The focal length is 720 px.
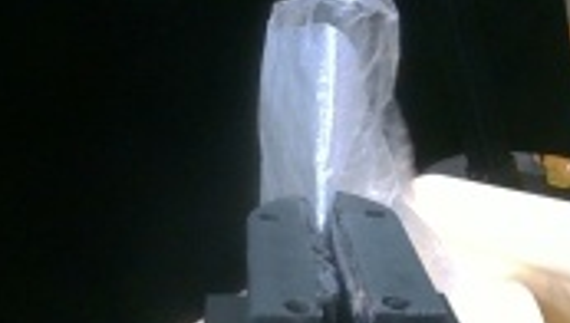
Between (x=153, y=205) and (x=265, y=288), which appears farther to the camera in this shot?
(x=153, y=205)

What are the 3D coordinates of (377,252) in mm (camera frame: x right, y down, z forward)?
(12, 12, 91)

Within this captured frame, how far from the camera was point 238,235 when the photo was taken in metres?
1.548

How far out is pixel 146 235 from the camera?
1431 millimetres

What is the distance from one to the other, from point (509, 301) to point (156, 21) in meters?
1.160

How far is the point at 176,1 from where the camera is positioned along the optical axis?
1389mm

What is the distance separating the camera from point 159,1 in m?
1.372

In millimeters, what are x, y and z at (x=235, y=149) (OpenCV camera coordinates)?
(-105, -22, 1510)

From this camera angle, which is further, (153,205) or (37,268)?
(153,205)

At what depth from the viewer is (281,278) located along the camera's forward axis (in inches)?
3.39

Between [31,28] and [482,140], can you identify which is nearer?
[31,28]

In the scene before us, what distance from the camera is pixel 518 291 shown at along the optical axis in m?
0.322

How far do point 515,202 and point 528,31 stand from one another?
1.076 metres

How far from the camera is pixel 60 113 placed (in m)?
1.300

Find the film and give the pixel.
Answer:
[341, 67]

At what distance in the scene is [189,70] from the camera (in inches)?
56.22

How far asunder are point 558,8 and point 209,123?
772 mm

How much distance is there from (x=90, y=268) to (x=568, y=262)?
3.881 feet
